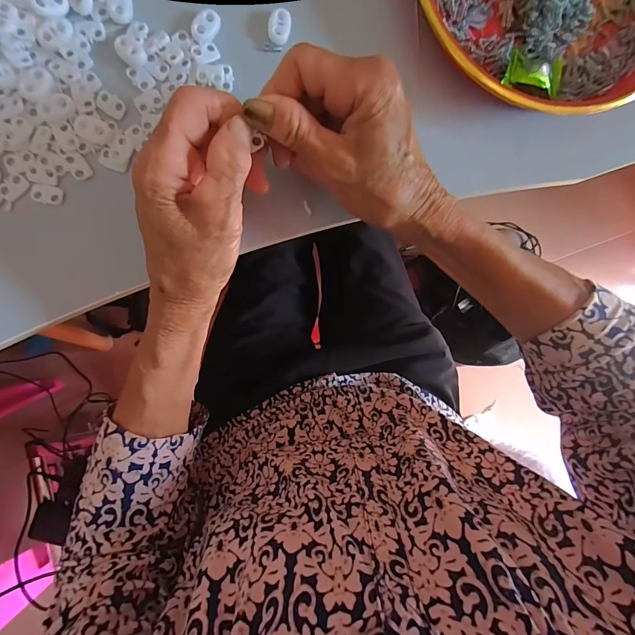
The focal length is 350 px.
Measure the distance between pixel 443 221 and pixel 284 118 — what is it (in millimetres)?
105

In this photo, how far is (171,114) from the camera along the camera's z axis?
171 mm

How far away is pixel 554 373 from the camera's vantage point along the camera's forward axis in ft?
0.81

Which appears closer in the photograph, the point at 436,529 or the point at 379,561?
the point at 379,561

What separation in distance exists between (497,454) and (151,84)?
374mm

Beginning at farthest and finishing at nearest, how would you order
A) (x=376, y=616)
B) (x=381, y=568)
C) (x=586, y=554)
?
(x=586, y=554)
(x=381, y=568)
(x=376, y=616)

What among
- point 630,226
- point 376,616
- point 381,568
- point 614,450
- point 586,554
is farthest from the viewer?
point 630,226

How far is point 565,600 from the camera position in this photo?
157 mm

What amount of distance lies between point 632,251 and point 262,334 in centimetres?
140.6

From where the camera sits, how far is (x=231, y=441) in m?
0.35

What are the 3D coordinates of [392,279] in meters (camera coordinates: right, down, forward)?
(0.103, -0.053, 0.485)

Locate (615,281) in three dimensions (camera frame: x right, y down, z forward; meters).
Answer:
(1.092, -0.131, 1.294)

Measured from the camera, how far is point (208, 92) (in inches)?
6.99

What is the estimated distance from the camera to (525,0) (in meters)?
0.25

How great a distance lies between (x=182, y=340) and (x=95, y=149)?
0.460 feet

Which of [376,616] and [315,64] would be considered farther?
[315,64]

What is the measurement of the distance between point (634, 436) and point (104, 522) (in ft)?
1.16

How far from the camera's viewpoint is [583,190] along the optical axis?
1.13m

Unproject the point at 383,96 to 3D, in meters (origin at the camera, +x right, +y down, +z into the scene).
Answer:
(0.033, -0.110, 0.175)

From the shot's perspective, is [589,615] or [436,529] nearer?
[589,615]

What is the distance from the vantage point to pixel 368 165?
185 millimetres

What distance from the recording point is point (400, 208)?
19.7 cm

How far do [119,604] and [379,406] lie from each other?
246 millimetres
